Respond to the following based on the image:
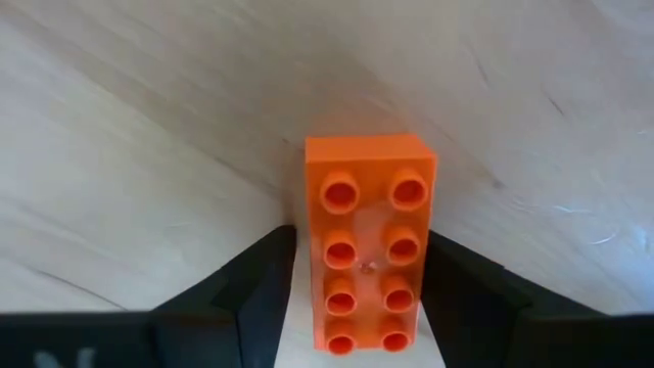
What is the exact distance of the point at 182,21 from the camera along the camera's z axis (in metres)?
0.08

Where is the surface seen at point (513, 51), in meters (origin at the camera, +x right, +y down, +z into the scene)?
(0.051, -0.035, 0.089)

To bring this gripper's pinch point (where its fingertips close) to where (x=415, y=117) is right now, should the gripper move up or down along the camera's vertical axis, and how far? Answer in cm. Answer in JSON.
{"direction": "up", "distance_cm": 3.7}

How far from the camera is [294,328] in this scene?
0.12 m

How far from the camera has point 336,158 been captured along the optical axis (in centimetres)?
7.6

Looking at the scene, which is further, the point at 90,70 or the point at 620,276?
the point at 620,276

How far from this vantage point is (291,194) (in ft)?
0.34

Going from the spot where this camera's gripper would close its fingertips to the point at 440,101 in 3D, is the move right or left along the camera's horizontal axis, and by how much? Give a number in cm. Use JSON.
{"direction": "right", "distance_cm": 2.2}

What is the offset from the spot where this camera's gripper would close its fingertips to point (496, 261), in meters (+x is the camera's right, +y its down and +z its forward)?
(0.050, 0.010, 0.007)

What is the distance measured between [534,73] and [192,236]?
0.373 feet

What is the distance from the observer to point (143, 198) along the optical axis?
102 millimetres

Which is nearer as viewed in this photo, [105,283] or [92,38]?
[92,38]

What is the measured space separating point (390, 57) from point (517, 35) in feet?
0.11

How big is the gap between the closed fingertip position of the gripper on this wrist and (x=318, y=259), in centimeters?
2.7

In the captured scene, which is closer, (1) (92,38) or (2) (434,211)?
(1) (92,38)

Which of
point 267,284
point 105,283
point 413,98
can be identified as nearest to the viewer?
point 267,284

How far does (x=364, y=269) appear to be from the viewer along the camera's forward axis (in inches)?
3.42

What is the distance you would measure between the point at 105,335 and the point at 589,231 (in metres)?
0.14

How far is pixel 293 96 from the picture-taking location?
9.1cm

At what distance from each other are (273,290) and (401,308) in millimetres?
36

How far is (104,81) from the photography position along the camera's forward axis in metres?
0.09

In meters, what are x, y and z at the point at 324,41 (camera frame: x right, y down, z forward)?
(0.000, -0.036, 0.086)

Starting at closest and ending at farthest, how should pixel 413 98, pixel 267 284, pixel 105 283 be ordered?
pixel 267 284 < pixel 413 98 < pixel 105 283

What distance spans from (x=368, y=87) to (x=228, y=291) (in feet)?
0.20

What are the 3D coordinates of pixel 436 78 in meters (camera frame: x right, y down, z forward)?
(0.031, -0.028, 0.091)

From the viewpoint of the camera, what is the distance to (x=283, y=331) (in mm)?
126

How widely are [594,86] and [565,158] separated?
0.072 ft
